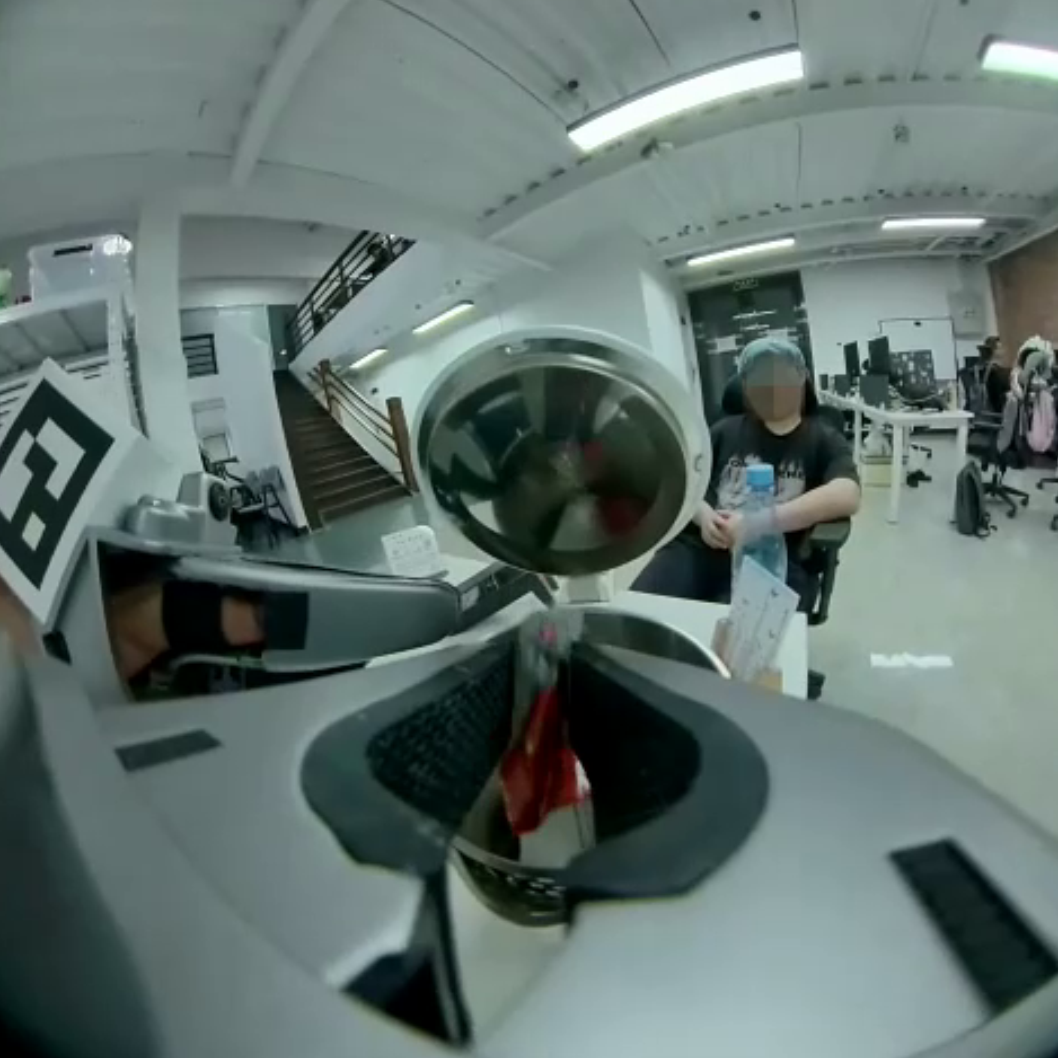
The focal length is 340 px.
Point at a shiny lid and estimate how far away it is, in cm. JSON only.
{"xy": [560, 452], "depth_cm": 13.3}
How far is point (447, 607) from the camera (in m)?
0.132
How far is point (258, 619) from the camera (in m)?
0.090
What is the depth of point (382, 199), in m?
1.865
